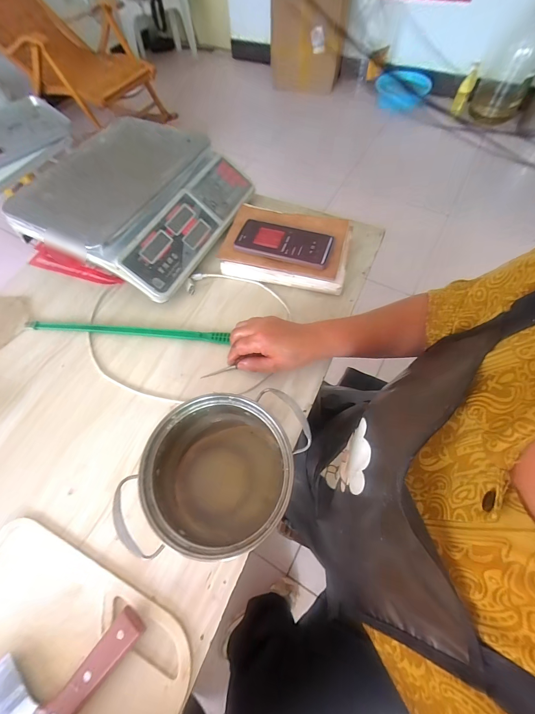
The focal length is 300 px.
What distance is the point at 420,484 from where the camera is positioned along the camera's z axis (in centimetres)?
24.6

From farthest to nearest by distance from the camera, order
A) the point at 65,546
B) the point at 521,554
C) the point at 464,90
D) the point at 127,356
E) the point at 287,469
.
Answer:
the point at 464,90 → the point at 127,356 → the point at 65,546 → the point at 287,469 → the point at 521,554

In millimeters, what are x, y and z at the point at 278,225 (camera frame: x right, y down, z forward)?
(19, -235, 535)

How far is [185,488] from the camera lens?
13.94 inches

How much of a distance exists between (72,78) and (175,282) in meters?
1.827

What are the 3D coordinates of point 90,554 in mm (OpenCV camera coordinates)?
(-206, 228, 345)

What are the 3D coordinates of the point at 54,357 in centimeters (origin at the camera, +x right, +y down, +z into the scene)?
(-33.8, 0.0, 46.8)

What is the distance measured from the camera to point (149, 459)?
12.46 inches

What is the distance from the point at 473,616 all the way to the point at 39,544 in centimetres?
42.7

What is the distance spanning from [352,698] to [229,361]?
0.551 metres

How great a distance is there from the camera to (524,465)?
0.176 m

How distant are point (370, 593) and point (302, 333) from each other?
0.272m

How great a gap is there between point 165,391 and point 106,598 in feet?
0.791

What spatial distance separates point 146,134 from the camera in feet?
1.835

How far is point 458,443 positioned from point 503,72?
2.722 m

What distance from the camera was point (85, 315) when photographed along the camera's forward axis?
50.8 centimetres

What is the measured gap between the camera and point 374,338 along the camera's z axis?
42.4 cm

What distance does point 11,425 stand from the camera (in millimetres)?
426

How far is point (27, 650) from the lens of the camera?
0.999 ft

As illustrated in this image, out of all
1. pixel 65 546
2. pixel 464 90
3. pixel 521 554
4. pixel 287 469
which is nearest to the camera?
pixel 521 554

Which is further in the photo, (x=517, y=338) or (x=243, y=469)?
(x=243, y=469)

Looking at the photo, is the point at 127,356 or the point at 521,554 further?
the point at 127,356

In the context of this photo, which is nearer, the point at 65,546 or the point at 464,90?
the point at 65,546
